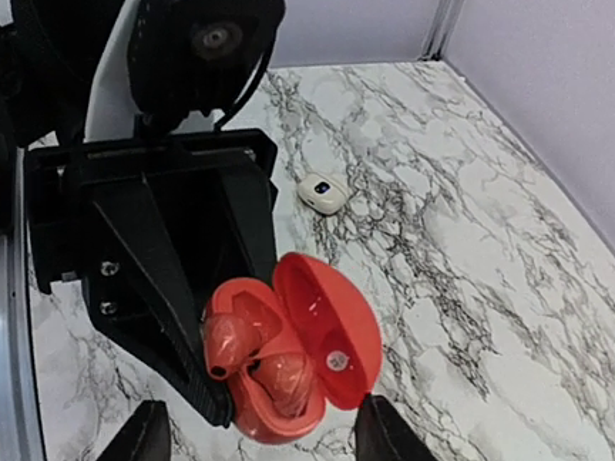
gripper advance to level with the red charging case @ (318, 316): 3.7 centimeters
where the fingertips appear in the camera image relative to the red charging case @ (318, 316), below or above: below
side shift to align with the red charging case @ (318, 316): right by 1.5 centimeters
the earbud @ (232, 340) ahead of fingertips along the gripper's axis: 2.9 centimeters
